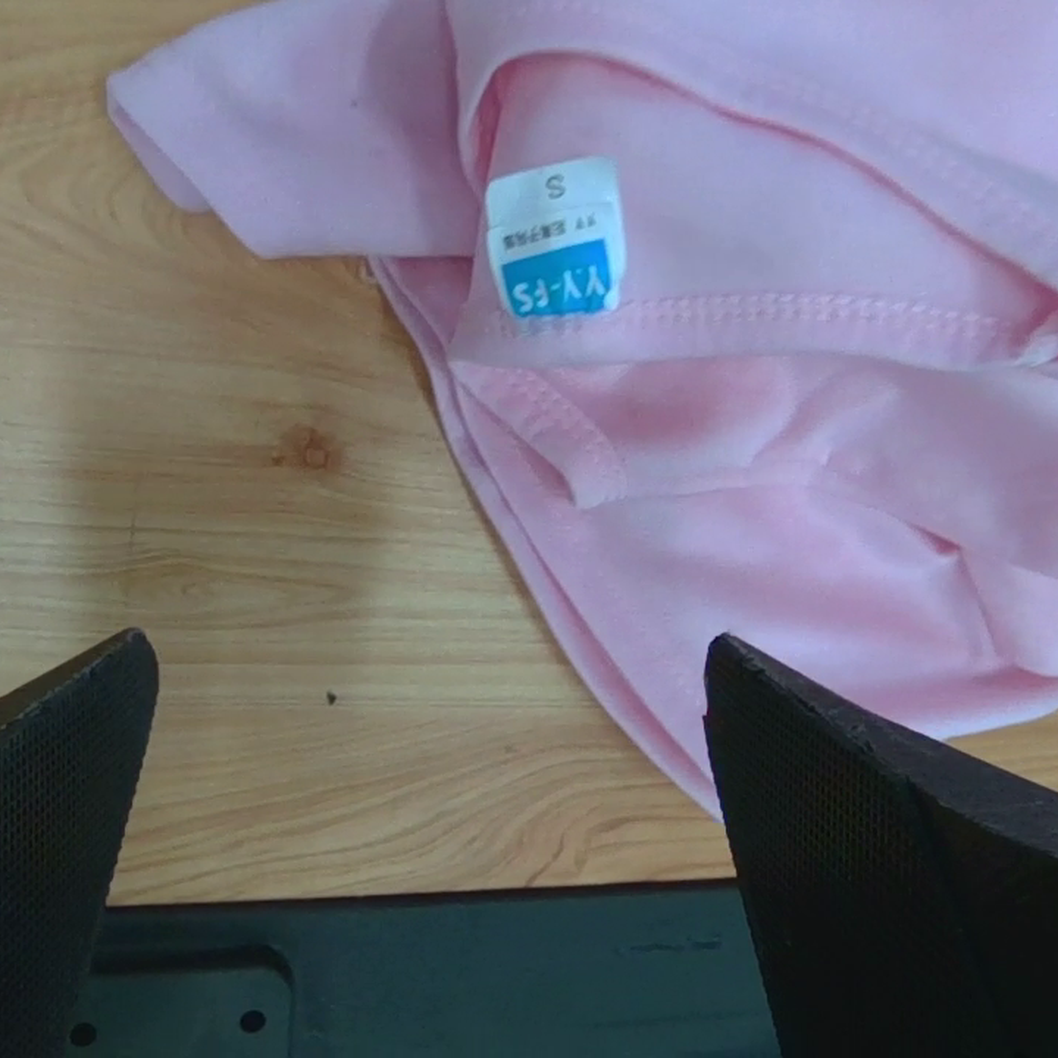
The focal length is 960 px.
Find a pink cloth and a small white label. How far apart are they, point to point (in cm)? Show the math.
Pink cloth: at (925, 445), depth ≈ 24.0 cm
Small white label: at (553, 207), depth ≈ 17.7 cm
Gap in the image plane ≈ 10.9 cm
Depth gap = 24.0 - 17.7 = 6.3 cm
Total distance = sqrt(gap in the image plane^2 + depth gap^2) = sqrt(10.9^2 + 6.3^2) = 12.6 cm
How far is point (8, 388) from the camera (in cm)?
21.1
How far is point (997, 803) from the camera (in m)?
0.09
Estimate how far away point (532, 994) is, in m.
0.26
